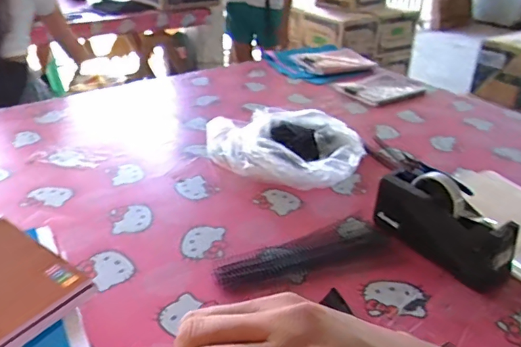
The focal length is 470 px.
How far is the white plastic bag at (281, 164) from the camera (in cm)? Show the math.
Endpoints: (206, 147), (366, 151)
True size: about 33.2 cm
Size in pixels = sqrt((366 - 206)^2 + (151 - 147)^2) = 160 px
Depth = focal length * true size / size in pixels = 470 * 33.2 / 160 = 97.5 cm
